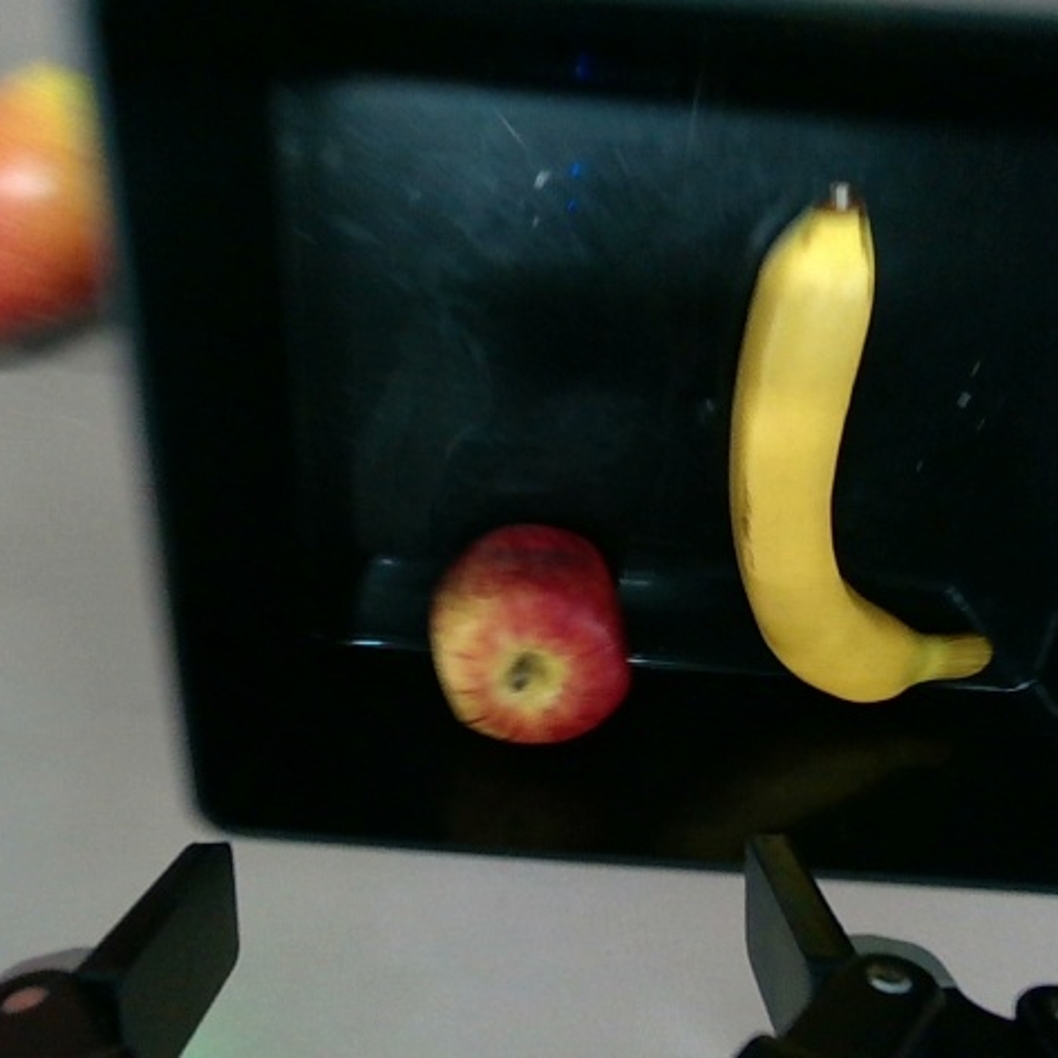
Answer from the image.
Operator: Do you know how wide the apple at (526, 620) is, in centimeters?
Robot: 6.4 cm
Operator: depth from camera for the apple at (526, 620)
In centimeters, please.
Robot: 28.3 cm
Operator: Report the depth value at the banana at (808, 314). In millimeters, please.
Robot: 265 mm
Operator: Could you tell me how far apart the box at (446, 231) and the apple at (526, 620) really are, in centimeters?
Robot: 13.2 cm
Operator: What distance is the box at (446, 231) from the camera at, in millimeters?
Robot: 289 mm
